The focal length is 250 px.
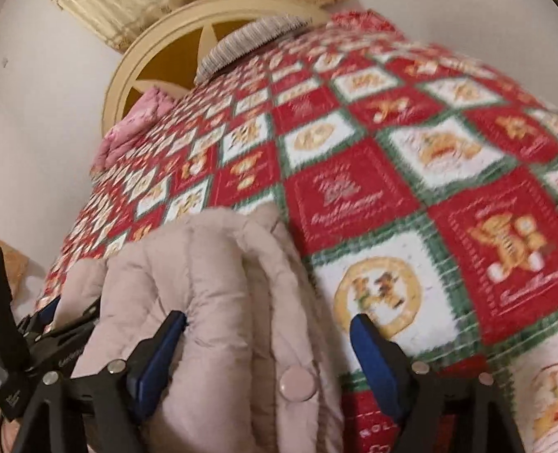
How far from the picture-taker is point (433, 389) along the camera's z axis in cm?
5.5

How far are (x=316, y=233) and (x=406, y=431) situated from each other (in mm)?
127

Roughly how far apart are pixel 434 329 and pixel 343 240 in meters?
0.07

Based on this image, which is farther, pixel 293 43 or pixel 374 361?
pixel 293 43

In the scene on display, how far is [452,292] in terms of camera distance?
9.4 cm

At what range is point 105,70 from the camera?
3.834 ft

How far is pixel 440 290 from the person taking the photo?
0.10m

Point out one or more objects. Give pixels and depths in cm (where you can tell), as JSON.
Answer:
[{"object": "beige puffer jacket", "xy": [208, 298]}, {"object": "round snap button", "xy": [297, 384], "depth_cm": 8.0}, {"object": "quilt", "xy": [439, 199], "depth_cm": 12.8}]

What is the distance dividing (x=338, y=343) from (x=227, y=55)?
122.2cm

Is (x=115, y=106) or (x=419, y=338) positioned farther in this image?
(x=115, y=106)

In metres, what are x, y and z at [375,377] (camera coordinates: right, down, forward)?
(0.037, 0.055, 0.077)

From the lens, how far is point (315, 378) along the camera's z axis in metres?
0.08

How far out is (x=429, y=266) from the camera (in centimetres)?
10.8

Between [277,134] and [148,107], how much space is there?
1.18m

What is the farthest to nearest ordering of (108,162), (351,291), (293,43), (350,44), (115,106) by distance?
(115,106), (108,162), (293,43), (350,44), (351,291)

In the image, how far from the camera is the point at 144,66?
1.17 meters

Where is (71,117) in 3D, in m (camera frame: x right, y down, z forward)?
(-1.601, -0.923, 1.347)

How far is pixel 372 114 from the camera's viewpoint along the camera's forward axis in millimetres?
219
